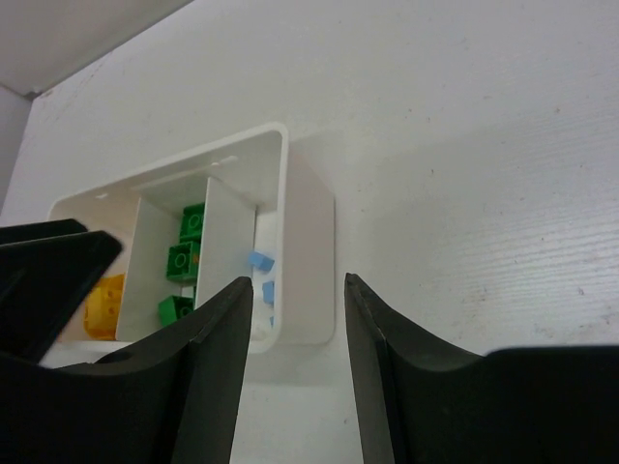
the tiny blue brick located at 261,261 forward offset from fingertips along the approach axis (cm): 10.7
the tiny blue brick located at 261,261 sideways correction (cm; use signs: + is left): 3.6
